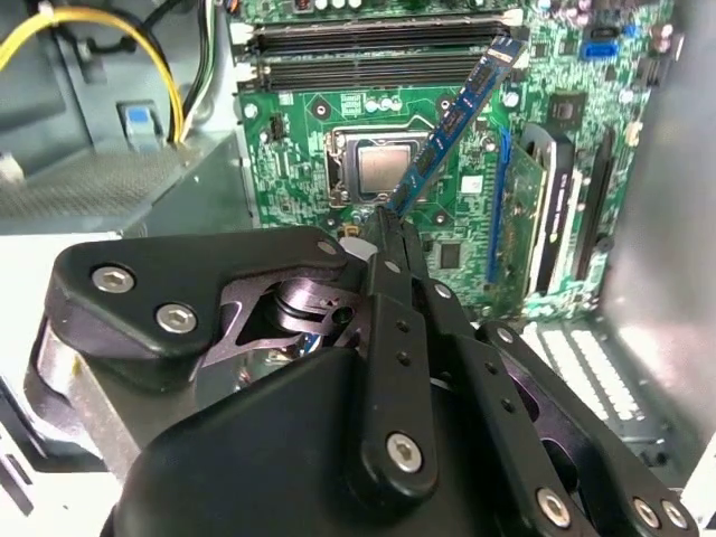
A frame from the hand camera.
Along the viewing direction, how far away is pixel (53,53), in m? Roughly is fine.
around 0.26 metres
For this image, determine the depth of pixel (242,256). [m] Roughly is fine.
around 0.10 metres
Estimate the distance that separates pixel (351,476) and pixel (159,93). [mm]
around 285 millimetres
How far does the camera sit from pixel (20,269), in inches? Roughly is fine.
around 7 inches
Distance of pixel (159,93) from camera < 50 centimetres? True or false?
true
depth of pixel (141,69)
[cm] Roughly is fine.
around 27 centimetres
